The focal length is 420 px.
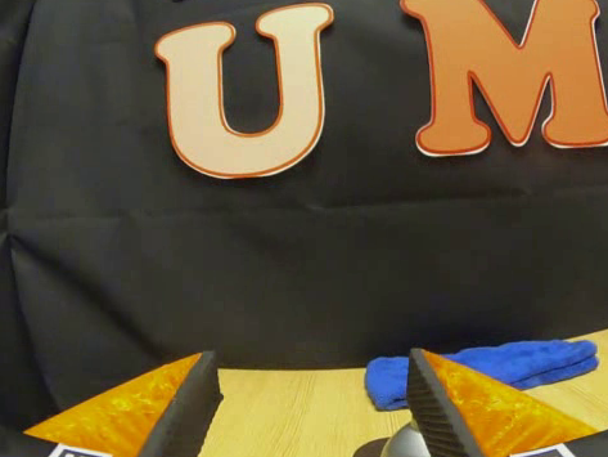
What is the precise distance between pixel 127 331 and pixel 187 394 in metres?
0.621

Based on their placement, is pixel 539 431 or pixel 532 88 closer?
pixel 539 431

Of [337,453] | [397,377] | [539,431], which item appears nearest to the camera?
[539,431]

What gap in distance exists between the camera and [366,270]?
61.8 centimetres

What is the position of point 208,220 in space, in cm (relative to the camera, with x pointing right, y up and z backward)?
(-14.7, 1.2, -62.5)

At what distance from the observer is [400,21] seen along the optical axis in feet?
1.839

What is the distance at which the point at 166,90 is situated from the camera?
61.9 centimetres

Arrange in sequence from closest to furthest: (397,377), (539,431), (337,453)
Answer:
(539,431) → (337,453) → (397,377)

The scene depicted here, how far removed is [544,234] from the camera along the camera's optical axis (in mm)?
590

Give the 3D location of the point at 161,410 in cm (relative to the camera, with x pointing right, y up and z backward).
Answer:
(-4.2, -6.3, -10.7)

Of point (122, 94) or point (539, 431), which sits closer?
point (539, 431)

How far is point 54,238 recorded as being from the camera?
629mm

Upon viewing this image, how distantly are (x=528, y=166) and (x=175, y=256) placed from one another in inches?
23.02

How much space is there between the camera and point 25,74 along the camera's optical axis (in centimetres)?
62.8

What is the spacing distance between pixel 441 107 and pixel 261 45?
1.006 feet

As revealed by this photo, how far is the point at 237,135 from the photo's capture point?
0.605 m

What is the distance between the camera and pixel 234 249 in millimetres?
628

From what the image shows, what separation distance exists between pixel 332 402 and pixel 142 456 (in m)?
0.522

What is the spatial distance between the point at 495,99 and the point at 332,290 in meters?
0.421

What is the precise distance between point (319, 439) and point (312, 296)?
0.839ft

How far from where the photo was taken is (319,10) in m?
0.570

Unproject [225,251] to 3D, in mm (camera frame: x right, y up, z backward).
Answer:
(-121, -42, -630)
